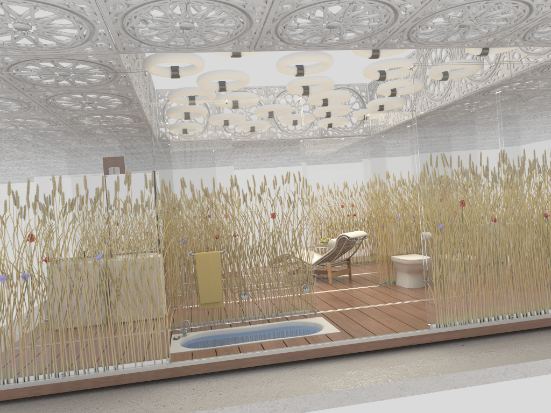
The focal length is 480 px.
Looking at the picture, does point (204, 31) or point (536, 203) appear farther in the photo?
point (536, 203)

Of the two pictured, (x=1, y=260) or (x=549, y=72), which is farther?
(x=549, y=72)

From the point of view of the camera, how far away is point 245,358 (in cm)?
434

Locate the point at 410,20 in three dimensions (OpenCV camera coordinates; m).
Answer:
(1.13, -1.56, 4.01)

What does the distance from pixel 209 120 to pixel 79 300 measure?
2491 millimetres

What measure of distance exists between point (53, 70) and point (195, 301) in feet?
9.33

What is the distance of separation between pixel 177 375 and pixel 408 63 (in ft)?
15.3

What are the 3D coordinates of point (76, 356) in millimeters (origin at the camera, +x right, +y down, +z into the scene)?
(-1695, 1278, 4056)

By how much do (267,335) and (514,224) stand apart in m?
2.78

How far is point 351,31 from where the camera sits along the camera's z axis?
4168mm

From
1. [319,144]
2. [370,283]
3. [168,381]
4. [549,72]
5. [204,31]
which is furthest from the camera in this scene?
[319,144]

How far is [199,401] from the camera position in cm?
375

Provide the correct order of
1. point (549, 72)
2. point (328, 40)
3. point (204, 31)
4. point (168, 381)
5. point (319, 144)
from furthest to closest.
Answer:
1. point (319, 144)
2. point (549, 72)
3. point (328, 40)
4. point (168, 381)
5. point (204, 31)

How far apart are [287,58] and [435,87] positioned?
1822mm

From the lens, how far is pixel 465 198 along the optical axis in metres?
4.72

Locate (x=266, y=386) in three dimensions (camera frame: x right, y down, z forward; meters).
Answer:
(-0.08, 1.50, 3.97)

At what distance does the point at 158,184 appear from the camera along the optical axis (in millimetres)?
5412

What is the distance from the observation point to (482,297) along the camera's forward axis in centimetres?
474

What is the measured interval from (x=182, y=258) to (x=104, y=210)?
1509 millimetres

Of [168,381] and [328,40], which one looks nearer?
[168,381]

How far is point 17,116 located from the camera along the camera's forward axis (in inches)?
157

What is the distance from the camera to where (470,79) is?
15.6 feet

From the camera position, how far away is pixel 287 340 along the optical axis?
4693mm
